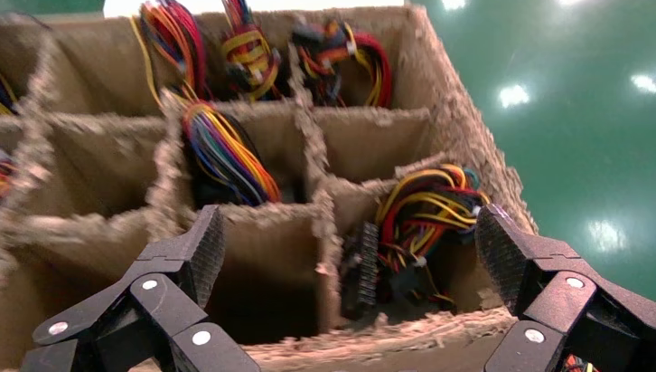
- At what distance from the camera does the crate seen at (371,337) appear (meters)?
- about 0.186 m
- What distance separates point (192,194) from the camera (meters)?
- about 0.283 m
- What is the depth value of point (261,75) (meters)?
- about 0.312 m
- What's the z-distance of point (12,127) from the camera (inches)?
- about 10.3 in
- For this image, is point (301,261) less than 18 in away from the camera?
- yes
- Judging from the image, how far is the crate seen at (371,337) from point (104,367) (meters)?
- about 0.124 m
